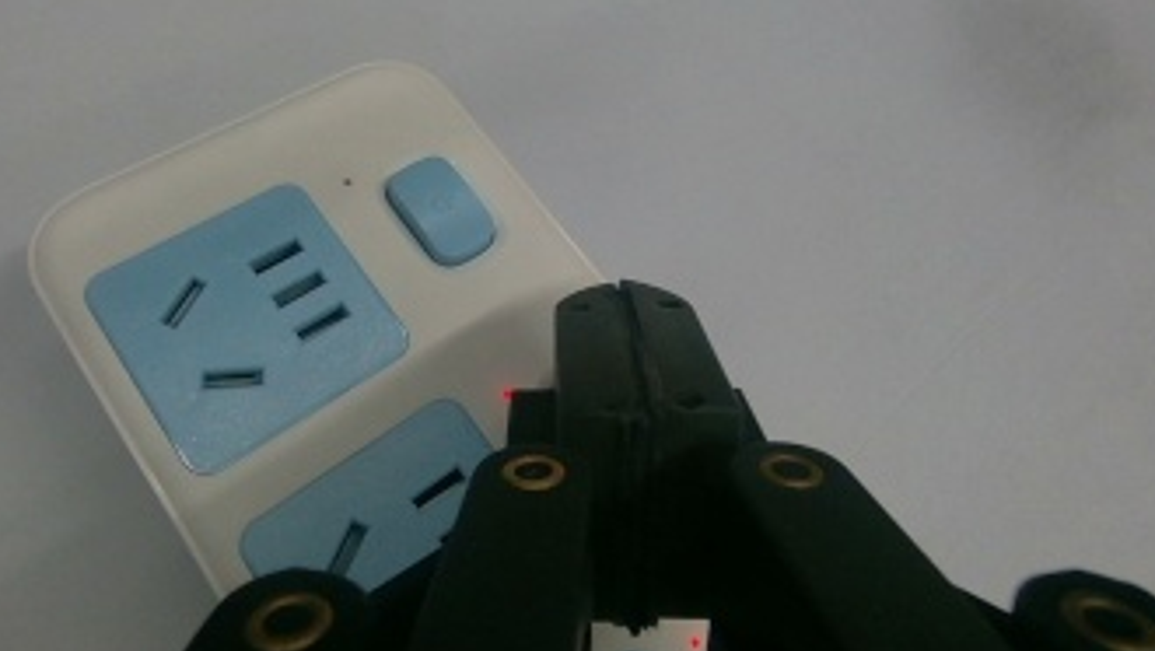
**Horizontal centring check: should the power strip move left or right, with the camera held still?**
Right.

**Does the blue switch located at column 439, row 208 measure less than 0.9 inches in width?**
Yep.

